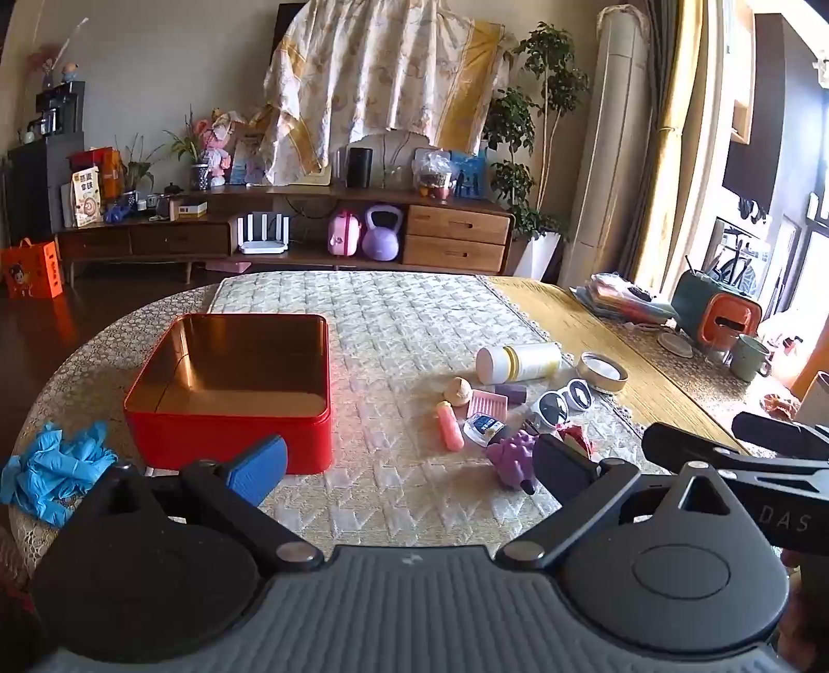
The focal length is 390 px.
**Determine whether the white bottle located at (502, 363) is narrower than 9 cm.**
yes

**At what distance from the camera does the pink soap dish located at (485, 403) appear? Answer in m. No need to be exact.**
0.43 m

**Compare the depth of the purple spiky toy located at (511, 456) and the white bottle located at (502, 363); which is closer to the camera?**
the purple spiky toy

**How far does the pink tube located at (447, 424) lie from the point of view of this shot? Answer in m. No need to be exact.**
0.37 m

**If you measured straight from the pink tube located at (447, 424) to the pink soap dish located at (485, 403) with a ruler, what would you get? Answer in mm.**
74 mm

